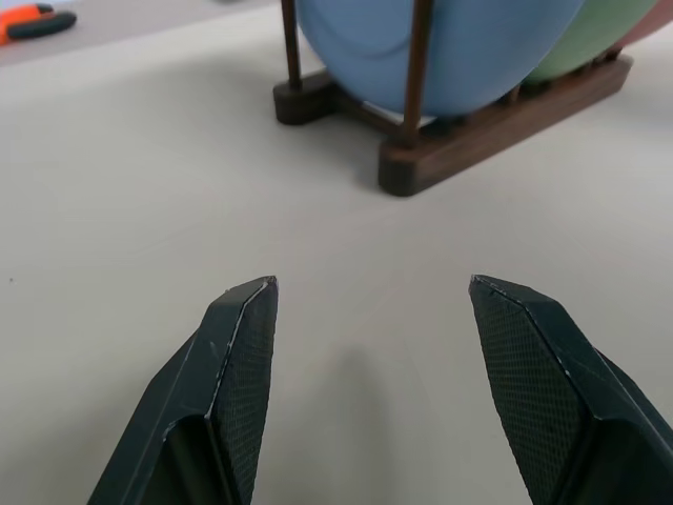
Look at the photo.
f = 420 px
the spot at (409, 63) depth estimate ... 7 inches
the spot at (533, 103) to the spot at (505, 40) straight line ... 4 inches
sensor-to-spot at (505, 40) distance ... 6 inches
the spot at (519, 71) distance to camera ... 7 inches
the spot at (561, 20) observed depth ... 6 inches
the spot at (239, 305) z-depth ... 3 inches
